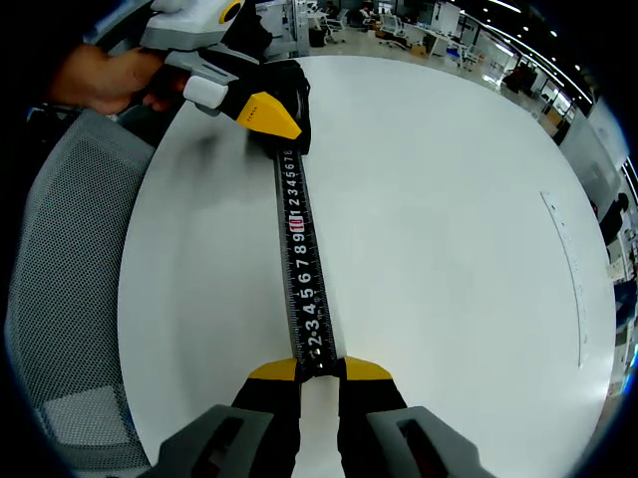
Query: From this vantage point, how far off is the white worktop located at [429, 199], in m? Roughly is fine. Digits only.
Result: 0.16
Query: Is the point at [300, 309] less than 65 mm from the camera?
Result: No
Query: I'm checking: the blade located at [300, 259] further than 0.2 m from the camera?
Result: No
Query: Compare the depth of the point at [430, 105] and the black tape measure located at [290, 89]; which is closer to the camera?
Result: black tape measure located at [290, 89]
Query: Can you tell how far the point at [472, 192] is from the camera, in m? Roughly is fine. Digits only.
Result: 0.17
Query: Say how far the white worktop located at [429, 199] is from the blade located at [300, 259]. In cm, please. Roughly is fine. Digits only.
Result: 13
